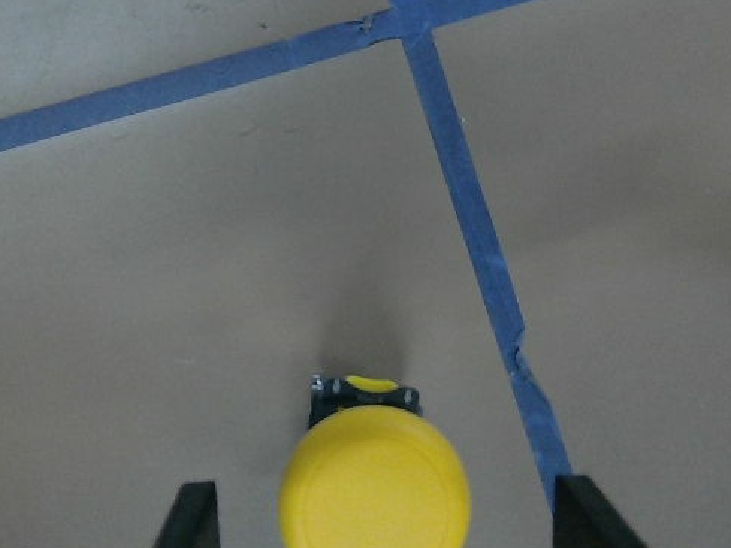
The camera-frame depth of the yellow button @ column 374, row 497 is 16 cm.
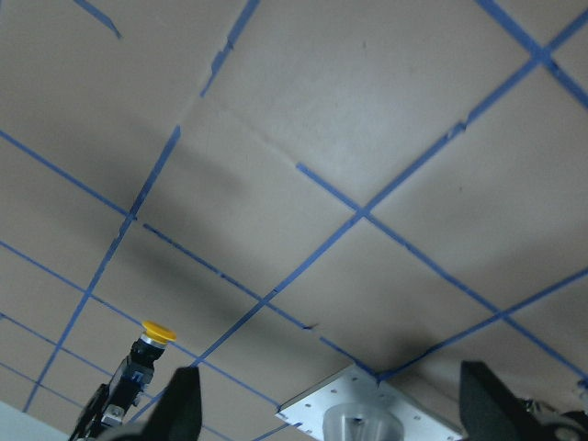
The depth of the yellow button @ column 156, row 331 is 53 cm.
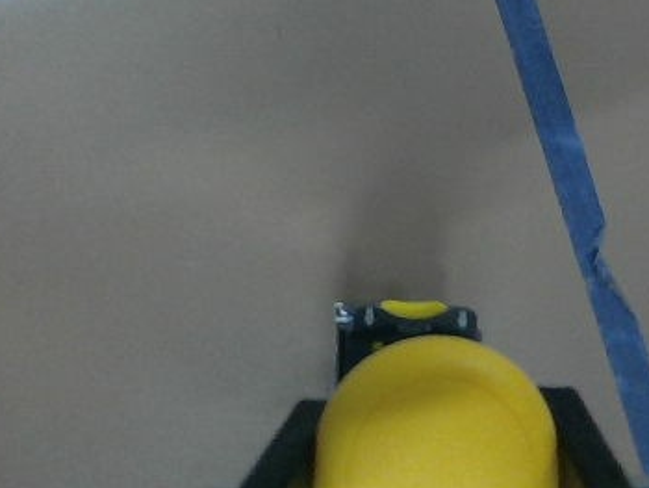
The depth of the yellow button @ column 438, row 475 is 14 cm.
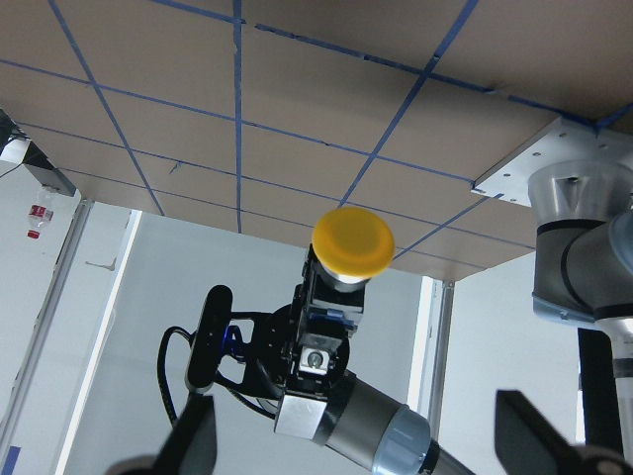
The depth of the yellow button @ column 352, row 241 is 31 cm.
